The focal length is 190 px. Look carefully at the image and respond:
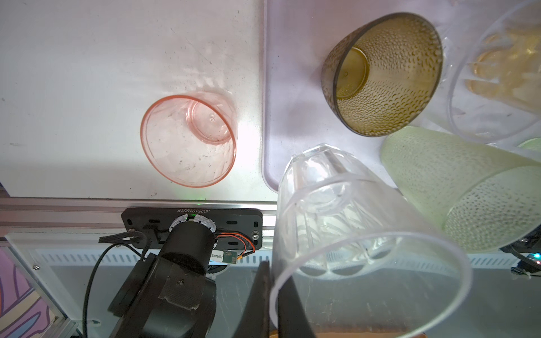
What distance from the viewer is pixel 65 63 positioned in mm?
189

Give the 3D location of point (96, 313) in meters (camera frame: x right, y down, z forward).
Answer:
(-0.348, 0.274, 0.375)

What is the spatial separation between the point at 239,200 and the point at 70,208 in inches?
9.41

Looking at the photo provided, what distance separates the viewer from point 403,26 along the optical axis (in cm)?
12.3

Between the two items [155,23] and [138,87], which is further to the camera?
[138,87]

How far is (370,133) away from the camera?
146 mm

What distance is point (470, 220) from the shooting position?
0.137 metres

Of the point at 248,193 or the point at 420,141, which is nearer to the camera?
the point at 420,141

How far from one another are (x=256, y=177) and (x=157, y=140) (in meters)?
0.129

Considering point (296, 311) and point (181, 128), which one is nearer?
point (296, 311)

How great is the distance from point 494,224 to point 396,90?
0.116m

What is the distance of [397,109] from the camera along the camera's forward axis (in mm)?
155

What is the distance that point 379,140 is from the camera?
0.766 ft

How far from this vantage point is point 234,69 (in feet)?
0.642

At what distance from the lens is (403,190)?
0.635 feet

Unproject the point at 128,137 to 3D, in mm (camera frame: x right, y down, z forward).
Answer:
(-171, -32, 225)

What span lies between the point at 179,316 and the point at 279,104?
0.211 meters

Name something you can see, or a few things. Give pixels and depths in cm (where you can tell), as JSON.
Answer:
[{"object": "tray", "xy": [292, 87], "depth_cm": 20.3}, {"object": "pink tumbler", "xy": [190, 140], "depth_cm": 22.7}, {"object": "table", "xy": [87, 73], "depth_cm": 19.4}, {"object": "clear faceted tumbler", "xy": [351, 234]}]
